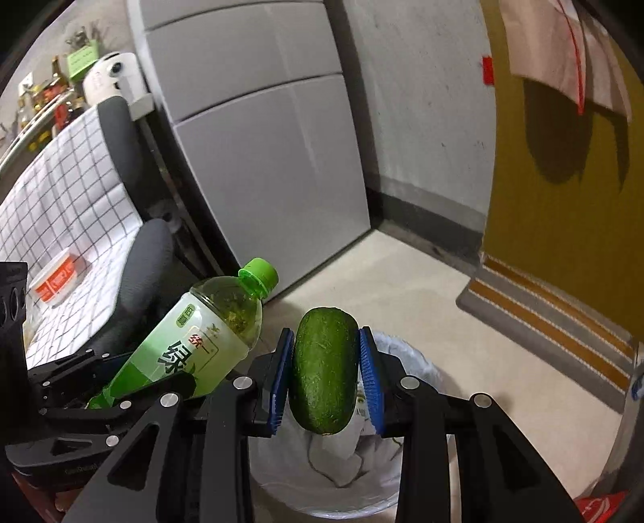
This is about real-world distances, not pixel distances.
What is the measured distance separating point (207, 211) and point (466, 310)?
75.1 centimetres

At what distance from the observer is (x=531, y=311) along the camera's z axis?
1.749 feet

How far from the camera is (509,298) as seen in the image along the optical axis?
589 millimetres

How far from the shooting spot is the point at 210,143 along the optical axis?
46.0 cm

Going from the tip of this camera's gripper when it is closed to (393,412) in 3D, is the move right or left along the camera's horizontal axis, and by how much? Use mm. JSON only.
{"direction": "right", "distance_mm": 21}

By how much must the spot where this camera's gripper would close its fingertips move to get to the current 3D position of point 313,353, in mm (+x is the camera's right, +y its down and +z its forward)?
(-6, -2, -26)

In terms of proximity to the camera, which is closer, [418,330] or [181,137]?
[181,137]

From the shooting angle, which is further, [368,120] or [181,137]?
[368,120]

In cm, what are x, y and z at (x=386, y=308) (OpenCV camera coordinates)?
(17.8, 10.1, 69.5)

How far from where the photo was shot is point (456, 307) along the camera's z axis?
637mm

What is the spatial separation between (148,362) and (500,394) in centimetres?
65.3

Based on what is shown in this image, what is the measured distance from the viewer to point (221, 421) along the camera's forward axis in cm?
6.0

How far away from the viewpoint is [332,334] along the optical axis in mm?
110

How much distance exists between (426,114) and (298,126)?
362 mm

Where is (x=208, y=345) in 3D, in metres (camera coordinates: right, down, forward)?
(-0.075, 0.046, 0.143)

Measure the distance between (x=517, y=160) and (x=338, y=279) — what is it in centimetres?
64.3

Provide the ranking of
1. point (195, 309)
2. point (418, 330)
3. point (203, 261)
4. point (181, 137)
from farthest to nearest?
point (203, 261)
point (418, 330)
point (181, 137)
point (195, 309)

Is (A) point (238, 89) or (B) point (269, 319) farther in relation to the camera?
(B) point (269, 319)

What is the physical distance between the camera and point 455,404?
2.76 inches

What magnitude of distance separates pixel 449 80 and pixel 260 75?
473 millimetres

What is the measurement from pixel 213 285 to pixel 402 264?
2.402ft

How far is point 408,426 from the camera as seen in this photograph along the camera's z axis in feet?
0.214

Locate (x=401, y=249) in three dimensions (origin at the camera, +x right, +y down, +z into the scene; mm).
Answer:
(276, -88, 862)

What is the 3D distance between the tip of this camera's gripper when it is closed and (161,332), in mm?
110

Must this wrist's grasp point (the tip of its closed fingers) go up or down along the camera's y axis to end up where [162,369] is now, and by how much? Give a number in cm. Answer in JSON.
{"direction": "down", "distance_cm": 2.4}

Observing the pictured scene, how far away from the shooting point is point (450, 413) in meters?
0.066

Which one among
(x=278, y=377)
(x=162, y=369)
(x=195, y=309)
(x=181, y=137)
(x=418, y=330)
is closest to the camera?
(x=278, y=377)
